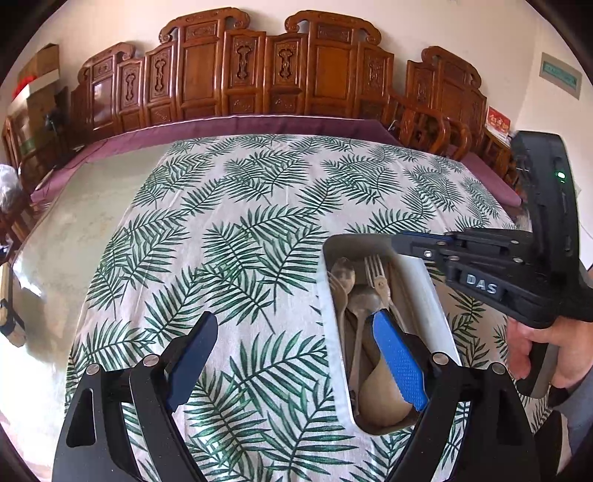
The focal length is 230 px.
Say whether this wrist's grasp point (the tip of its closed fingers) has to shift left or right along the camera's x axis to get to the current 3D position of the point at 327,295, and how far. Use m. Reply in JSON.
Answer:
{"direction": "right", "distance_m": 0.030}

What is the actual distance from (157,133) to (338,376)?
122.6 centimetres

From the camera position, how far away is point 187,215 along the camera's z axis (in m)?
0.34

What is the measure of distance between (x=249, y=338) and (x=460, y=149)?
978 millimetres

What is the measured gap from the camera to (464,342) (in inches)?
8.89

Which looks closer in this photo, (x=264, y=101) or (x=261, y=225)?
(x=261, y=225)

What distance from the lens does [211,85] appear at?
2.971 ft

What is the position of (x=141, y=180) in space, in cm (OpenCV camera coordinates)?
(-34.4, -16.1, 40.4)

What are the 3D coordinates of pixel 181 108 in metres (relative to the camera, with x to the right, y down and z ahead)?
(-0.632, -0.793, 0.955)

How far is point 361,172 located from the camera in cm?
45.9

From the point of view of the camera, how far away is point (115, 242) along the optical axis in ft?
0.95

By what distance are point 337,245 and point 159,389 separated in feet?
0.75

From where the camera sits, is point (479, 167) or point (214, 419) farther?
point (479, 167)

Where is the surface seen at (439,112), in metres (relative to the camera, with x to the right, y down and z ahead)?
(0.546, -0.531, 0.618)

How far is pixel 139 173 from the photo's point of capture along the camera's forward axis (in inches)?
16.62

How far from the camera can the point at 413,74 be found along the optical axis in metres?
0.90

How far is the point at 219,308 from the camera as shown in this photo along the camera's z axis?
243 mm

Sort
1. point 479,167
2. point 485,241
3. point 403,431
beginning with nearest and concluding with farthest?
1. point 485,241
2. point 403,431
3. point 479,167

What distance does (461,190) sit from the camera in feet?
1.59

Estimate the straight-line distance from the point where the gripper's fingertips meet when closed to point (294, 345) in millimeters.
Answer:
112

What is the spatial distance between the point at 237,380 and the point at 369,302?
0.562 feet

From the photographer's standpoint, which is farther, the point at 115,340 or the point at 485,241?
the point at 115,340

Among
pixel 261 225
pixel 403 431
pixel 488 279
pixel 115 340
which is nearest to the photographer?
pixel 488 279

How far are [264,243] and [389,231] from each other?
7.80 inches

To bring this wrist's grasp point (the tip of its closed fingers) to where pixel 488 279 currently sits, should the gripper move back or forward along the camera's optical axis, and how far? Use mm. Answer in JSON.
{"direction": "back", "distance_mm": 35}

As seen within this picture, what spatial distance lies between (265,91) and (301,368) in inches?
48.23

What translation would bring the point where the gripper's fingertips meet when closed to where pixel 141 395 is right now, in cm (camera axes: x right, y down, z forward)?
(-5.4, 1.5, -7.6)
